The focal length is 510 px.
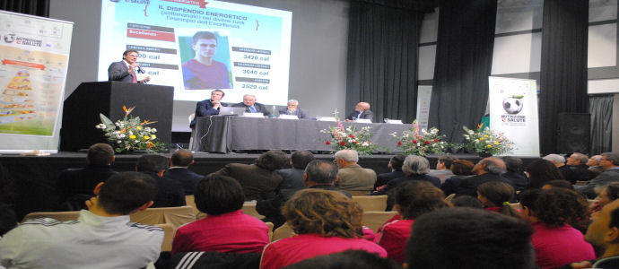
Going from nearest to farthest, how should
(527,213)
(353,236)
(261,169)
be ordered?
(353,236) → (527,213) → (261,169)

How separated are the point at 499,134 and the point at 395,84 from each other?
377 centimetres

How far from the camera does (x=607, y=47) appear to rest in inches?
380

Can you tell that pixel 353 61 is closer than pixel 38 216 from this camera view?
No

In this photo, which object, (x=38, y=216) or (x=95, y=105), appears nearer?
(x=38, y=216)

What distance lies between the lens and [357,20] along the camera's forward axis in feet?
37.0

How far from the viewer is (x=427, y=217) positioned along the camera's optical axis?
0.82 meters

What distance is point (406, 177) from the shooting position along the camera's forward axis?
4102 millimetres

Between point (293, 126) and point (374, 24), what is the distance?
4.94 metres

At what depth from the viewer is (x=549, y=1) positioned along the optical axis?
374 inches

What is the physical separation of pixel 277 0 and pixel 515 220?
9.80 m

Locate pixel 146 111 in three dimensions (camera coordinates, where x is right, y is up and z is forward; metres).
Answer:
(-1.80, 0.25, 5.61)

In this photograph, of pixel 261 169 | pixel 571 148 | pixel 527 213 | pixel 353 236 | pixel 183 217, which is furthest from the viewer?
pixel 571 148

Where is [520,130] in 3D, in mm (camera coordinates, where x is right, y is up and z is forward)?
(3620, 69, 8688)

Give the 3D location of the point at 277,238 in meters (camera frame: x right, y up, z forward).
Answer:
(-0.17, -0.57, 2.77)

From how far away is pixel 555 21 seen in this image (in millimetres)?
9445

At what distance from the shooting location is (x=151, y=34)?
840 cm

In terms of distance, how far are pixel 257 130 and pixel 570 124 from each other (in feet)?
18.8

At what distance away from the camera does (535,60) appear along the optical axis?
1045 centimetres

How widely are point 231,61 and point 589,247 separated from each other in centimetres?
786

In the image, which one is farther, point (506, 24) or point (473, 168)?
point (506, 24)

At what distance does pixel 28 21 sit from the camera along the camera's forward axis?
4461 mm

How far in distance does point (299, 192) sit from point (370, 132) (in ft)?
20.8
